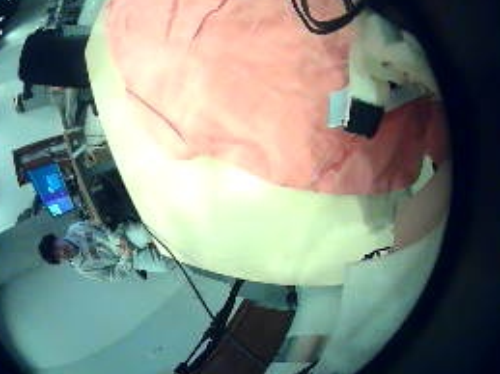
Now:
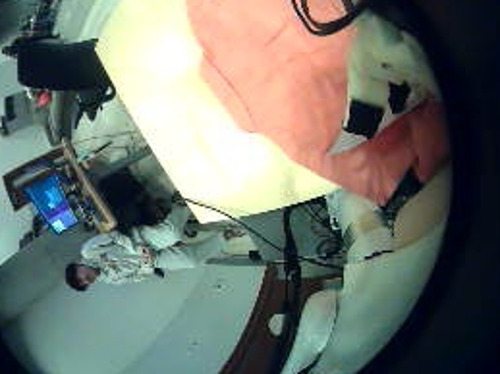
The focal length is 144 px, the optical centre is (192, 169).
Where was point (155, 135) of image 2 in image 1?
[120, 159]
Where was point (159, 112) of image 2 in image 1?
[121, 137]
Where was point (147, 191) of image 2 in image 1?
hidden
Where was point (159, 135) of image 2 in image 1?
[123, 161]
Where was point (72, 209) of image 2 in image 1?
[70, 196]
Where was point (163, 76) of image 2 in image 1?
[123, 97]
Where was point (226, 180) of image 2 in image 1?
[178, 230]
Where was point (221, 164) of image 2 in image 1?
[172, 213]
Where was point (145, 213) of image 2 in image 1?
hidden
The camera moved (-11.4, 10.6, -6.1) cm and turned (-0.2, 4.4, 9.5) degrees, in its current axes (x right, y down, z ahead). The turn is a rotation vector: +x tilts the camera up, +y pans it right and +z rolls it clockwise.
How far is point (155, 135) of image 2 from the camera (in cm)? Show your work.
Same point in image 1: (120, 159)
Lens distortion: too large to triangulate
Depth by eye ≈ 40.6 cm
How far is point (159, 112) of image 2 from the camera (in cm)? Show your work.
Same point in image 1: (121, 137)
Lens distortion: too large to triangulate
Depth by eye ≈ 36.4 cm
